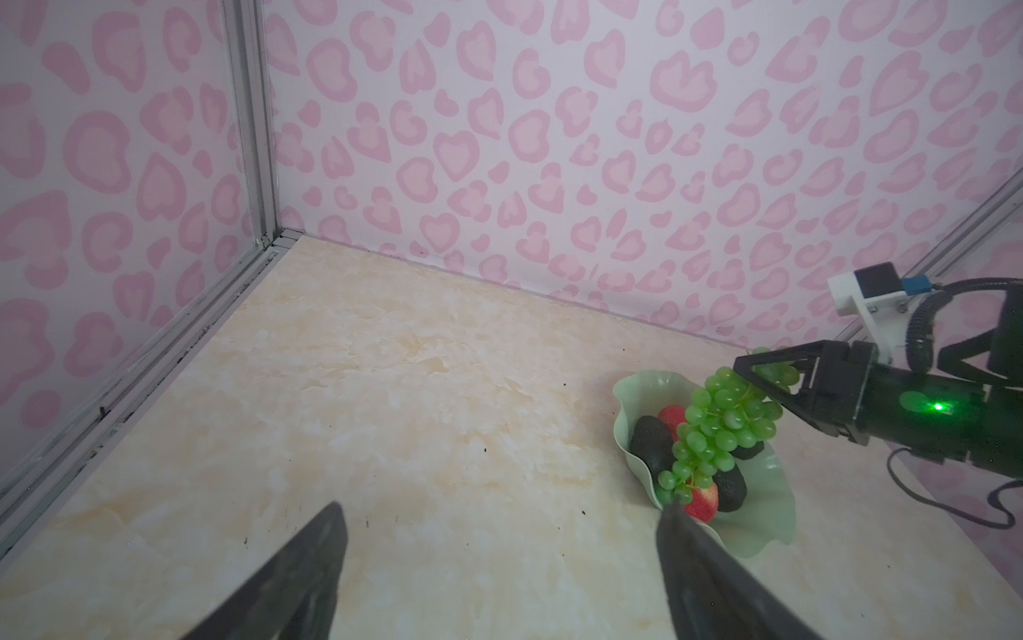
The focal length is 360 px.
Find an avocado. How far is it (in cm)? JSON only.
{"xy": [651, 443], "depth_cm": 43.1}
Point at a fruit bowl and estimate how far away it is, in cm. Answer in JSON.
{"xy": [744, 529], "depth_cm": 39.7}
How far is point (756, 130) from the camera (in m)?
0.56
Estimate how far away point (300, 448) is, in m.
0.36
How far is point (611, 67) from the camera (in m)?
0.52
